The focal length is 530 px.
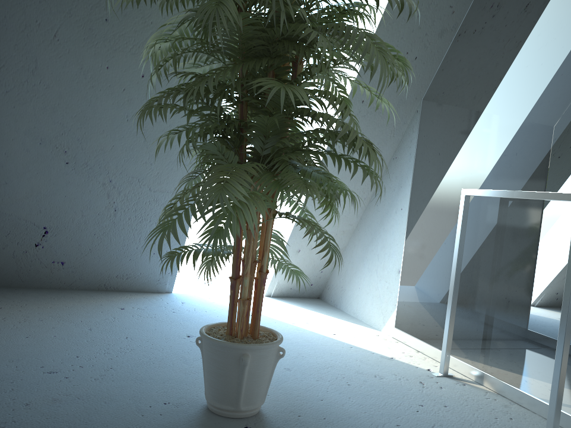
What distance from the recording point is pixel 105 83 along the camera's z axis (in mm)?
2505

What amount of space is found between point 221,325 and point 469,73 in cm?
174

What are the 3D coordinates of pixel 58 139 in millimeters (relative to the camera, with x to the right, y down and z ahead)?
(-1137, -372, 2642)

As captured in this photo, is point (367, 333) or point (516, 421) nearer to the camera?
point (516, 421)

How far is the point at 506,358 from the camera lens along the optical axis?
2.23 meters

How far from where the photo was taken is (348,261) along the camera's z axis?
11.8ft

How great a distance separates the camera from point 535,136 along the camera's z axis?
7.19ft

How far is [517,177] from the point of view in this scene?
88.9 inches

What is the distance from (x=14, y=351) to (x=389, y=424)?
4.87ft

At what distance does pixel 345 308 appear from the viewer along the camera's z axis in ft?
11.7

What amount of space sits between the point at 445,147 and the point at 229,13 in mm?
1700

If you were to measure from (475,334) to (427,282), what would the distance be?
1.40ft

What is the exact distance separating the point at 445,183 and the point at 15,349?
2.12 m

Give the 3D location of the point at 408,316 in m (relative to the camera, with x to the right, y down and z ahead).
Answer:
(0.68, 0.56, 2.89)

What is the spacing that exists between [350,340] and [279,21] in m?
1.83

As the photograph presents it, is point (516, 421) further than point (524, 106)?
No

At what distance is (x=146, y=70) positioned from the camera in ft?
8.23

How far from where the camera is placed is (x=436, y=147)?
9.20ft

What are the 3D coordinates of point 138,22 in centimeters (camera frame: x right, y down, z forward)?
(-66, -86, 235)

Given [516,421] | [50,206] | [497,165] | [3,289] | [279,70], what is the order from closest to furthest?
[279,70] → [516,421] → [497,165] → [50,206] → [3,289]

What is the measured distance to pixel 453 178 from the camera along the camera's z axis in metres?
2.65

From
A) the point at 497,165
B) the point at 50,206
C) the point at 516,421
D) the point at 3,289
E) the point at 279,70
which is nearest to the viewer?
the point at 279,70

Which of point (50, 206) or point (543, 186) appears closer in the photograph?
point (543, 186)
